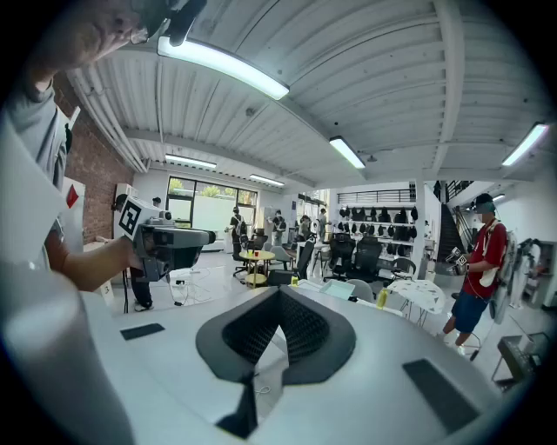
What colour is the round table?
The round table is yellow.

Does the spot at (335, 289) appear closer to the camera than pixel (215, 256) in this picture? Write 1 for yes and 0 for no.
1

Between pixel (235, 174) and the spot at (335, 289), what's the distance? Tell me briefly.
Estimated: 4.73m.

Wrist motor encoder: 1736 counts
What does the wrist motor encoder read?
The wrist motor encoder reads 1736 counts.

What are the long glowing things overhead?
They are ceiling lights.

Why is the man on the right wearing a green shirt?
His shirt is actually red, not green.

